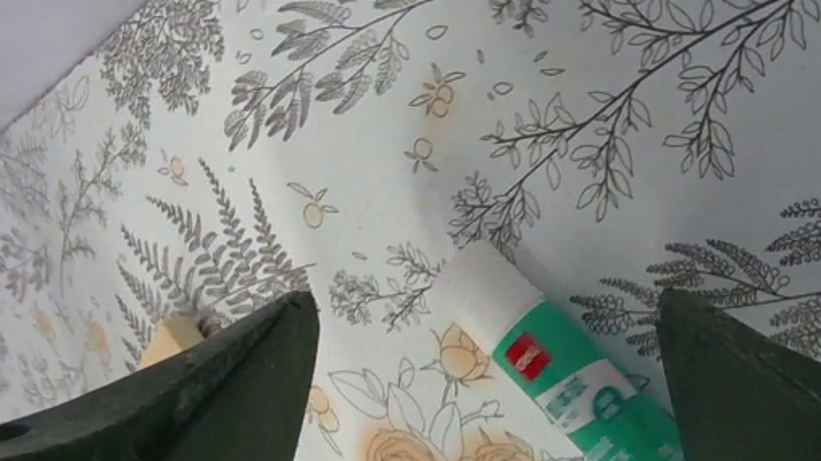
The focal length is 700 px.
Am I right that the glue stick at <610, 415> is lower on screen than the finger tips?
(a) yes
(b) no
a

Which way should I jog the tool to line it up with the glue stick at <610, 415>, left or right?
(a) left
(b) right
b

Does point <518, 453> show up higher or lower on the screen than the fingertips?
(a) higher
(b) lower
b

